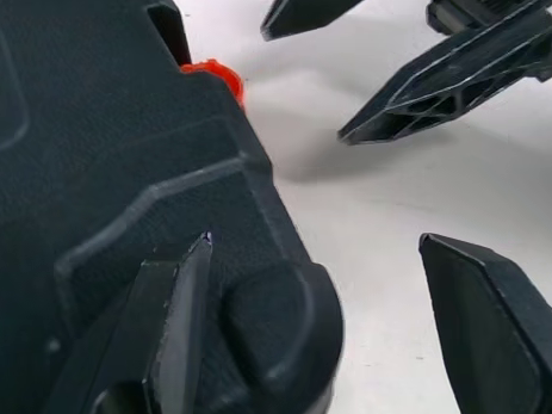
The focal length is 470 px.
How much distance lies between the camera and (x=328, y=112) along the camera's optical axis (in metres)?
0.216

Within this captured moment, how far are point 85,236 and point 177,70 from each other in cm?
6.1

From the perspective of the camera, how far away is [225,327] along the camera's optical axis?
95 mm

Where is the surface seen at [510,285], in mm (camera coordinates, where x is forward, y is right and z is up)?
(74, 37, -12)

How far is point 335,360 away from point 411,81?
0.319ft

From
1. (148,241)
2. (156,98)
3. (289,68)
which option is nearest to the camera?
(148,241)

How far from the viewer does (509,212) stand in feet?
0.626

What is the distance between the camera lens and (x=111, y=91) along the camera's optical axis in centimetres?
13.2

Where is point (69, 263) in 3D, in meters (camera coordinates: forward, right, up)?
(0.099, -0.043, -0.012)

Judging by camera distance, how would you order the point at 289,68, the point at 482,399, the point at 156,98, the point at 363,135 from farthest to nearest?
1. the point at 289,68
2. the point at 363,135
3. the point at 156,98
4. the point at 482,399

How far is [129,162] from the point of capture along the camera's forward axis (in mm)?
117

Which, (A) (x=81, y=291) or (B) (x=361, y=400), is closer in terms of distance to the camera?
(A) (x=81, y=291)

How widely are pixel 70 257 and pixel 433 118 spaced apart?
132 millimetres

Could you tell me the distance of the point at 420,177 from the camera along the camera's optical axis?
7.77 inches

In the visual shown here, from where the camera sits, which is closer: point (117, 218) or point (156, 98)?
point (117, 218)

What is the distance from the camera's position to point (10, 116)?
12.2 centimetres

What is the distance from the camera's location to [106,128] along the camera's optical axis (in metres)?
0.123

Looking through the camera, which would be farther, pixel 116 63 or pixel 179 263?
pixel 116 63

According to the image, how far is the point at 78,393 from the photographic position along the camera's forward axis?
6.1cm

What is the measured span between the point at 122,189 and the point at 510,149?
0.176 m

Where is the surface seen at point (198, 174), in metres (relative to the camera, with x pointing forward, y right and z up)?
(0.117, -0.019, 0.008)

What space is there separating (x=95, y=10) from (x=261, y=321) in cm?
11.8
